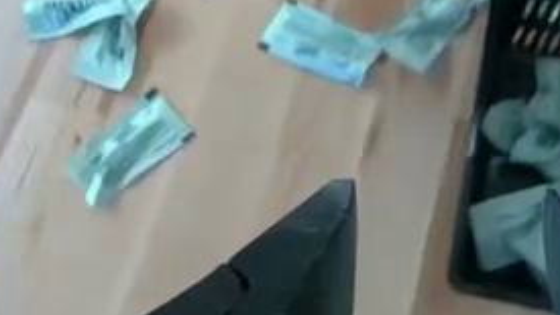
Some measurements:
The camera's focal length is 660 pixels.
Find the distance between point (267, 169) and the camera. 35.1 cm.
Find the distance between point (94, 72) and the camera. 37.7 cm.
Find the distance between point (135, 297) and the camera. 34.1 cm.
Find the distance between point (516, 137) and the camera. 31.8 cm.
